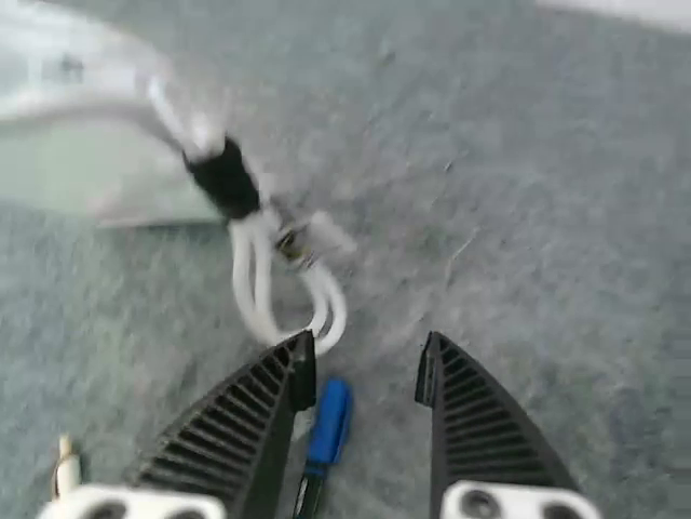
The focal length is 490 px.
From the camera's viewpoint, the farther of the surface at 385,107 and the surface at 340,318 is the surface at 385,107.
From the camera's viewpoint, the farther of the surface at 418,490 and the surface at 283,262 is the surface at 283,262.
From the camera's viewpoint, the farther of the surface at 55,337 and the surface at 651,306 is the surface at 55,337.
